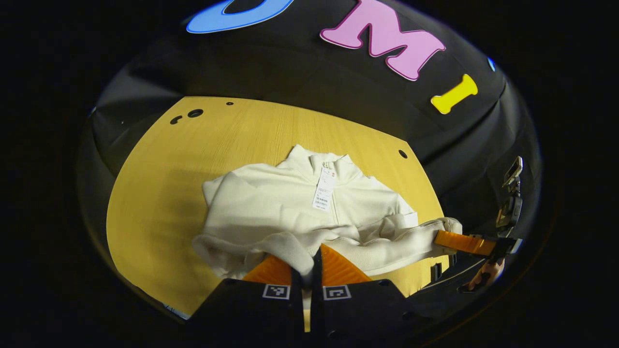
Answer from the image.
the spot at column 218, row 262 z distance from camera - 0.173 m
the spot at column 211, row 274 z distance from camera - 0.176 m
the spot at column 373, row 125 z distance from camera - 0.591 m
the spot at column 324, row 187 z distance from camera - 0.351 m
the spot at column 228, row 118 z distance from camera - 0.402 m
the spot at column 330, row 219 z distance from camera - 0.311 m
